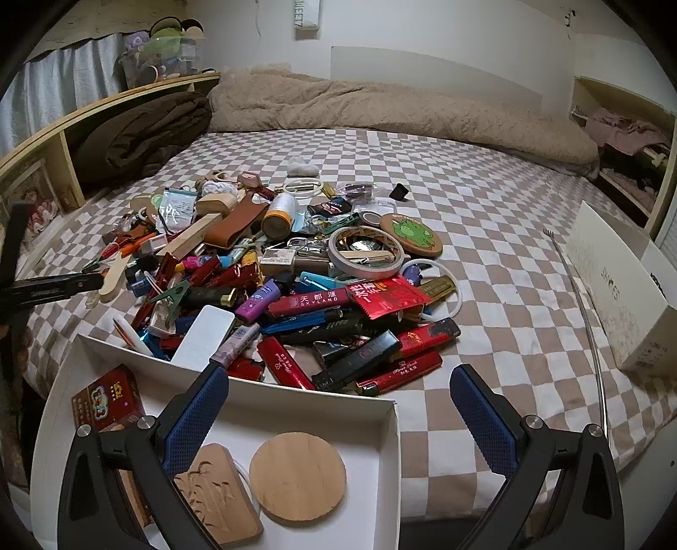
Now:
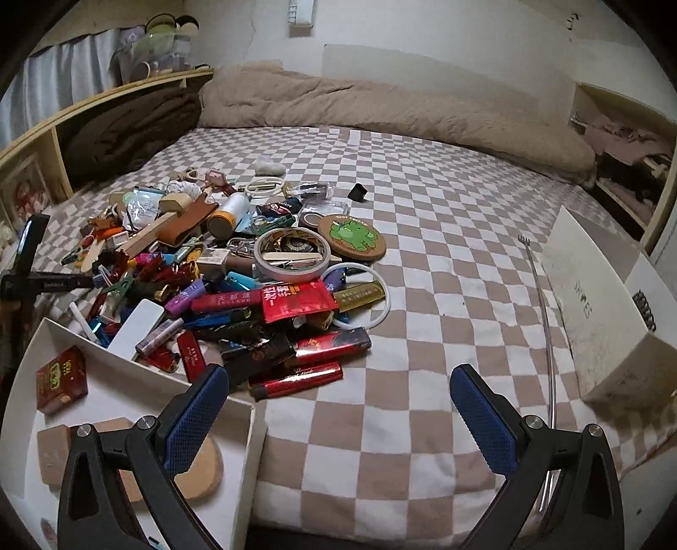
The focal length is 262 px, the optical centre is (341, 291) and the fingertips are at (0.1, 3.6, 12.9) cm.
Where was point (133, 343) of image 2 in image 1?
[205, 356]
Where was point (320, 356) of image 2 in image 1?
[420, 347]
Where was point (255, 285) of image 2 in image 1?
[336, 284]
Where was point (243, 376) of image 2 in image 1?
[349, 376]
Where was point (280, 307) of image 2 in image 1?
[379, 303]
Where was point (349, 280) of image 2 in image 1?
[423, 275]
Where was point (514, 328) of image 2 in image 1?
[558, 311]
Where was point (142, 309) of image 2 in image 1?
[207, 317]
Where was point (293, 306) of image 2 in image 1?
[392, 302]
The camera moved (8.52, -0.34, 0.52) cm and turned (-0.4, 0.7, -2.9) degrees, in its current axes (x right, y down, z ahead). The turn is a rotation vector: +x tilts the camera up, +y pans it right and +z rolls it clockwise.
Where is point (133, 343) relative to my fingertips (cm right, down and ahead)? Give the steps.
In image 1: (205, 356)
Lens distortion: too large to triangulate
Depth ~ 20.4 cm
Right of the camera ~ -21.6 cm
Down from the camera ~ 5.4 cm
From the fingertips = (right, down, depth) - fingertips = (-21.6, 5.4, 20.4) - (0.1, 3.6, 12.9) = (-21.7, 1.8, 7.5) cm
Is that point where the fingertips would close? no
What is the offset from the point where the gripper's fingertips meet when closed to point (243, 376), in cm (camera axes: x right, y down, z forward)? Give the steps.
In image 1: (349, 376)
Lens distortion: too large to triangulate
Depth ~ 20.3 cm
Right of the camera ~ -8.3 cm
Down from the camera ~ 7.2 cm
From the fingertips = (right, down, depth) - fingertips = (-8.3, 7.2, 20.3) - (0.1, 3.6, 12.9) = (-8.4, 3.6, 7.4) cm
Is that point where the fingertips would close? no
